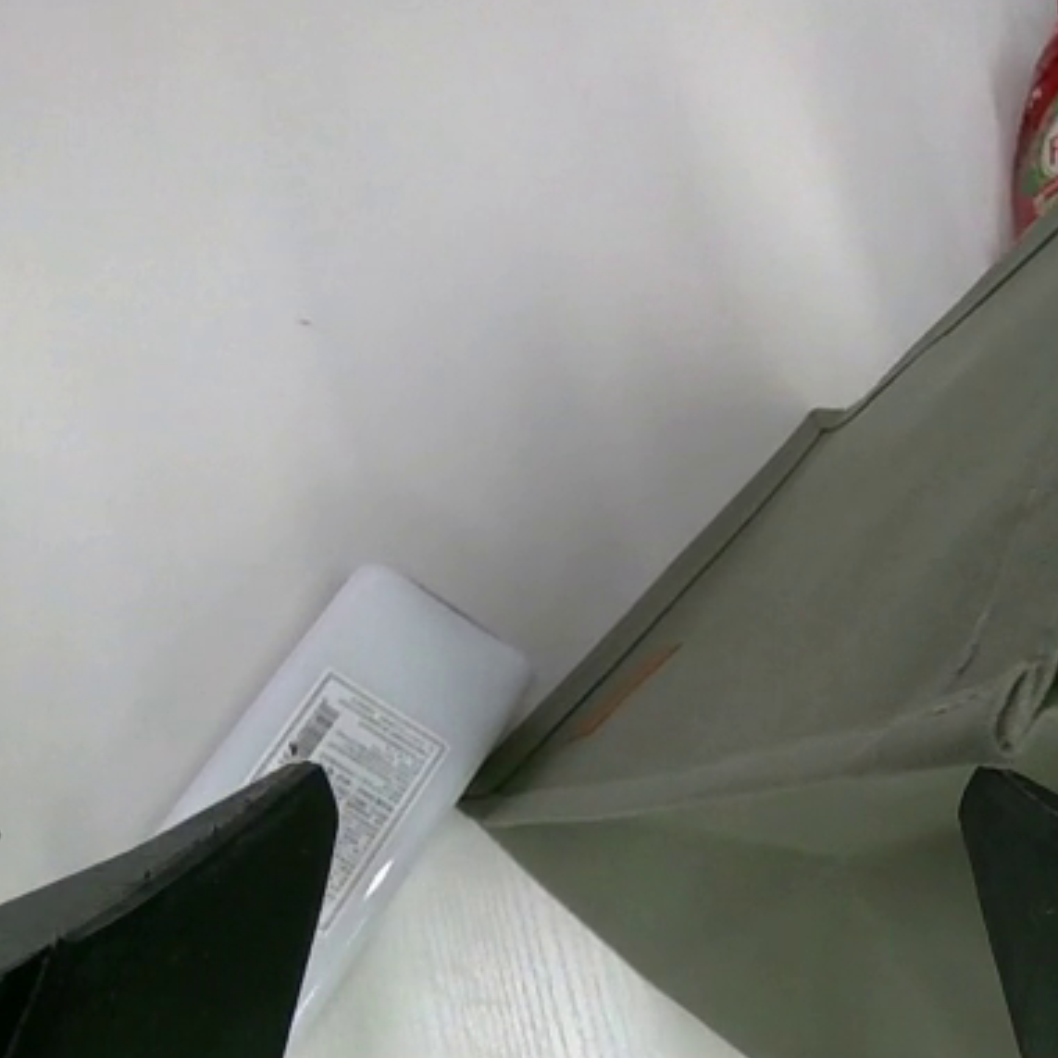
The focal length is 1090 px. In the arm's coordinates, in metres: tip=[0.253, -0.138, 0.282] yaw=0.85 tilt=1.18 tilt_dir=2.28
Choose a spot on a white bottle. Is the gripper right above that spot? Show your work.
White bottle: pixel (398, 692)
Spot straight below the gripper: (419, 912)
Error right in the picture ≈ -0.018 m
Error up in the picture ≈ 0.071 m
Picture right, in the arm's axes = (cos(yaw), sin(yaw)) = (cos(0.85), sin(0.85)) = (0.660, 0.751)
Picture up, in the arm's axes = (-sin(yaw), cos(yaw)) = (-0.751, 0.660)
Move = error right × picture right + error up × picture up = -0.018 × (0.660, 0.751) + 0.071 × (-0.751, 0.660) = (-0.065, 0.033) m
Target = tip + move = (0.253, -0.138) + (-0.065, 0.033) = (0.188, -0.105) m
Distance to move = √((-0.065)² + 0.033²) = 0.073 m
Lined up (within 0.02 m)? 0.073 ≥ 0.02, so no
